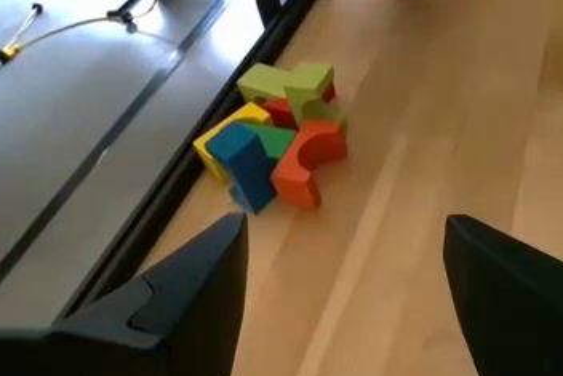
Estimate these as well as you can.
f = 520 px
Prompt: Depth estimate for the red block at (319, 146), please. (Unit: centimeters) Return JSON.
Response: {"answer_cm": 38.9}

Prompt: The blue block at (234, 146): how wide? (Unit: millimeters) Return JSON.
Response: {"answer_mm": 30}

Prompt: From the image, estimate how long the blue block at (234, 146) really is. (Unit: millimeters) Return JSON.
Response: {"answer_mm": 66}

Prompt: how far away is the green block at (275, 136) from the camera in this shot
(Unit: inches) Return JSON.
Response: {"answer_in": 15.6}

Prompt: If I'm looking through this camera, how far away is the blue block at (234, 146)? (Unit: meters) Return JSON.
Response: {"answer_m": 0.355}

